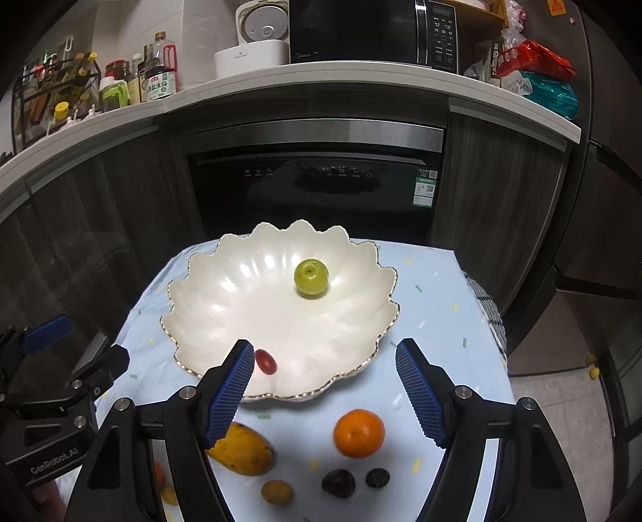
Seen from the camera, the white scalloped bowl at <209, 297> lies further off than the mango at <242, 449> by about 157 millimetres.
The distance between the camera and the blue-clothed worktop at <433, 305> comes out to 330 millimetres.
From the viewpoint, pixel <246, 256> is farther than the small red fruit at <266, 360> by approximately 119 millimetres.
Out of the green fruit at <311, 278> and pixel <119, 355>, the one further from the camera is the green fruit at <311, 278>.
The distance from the camera to pixel <244, 295> is 351 millimetres.
As for pixel <397, 467> and pixel <256, 372>, the farther away is pixel <256, 372>.
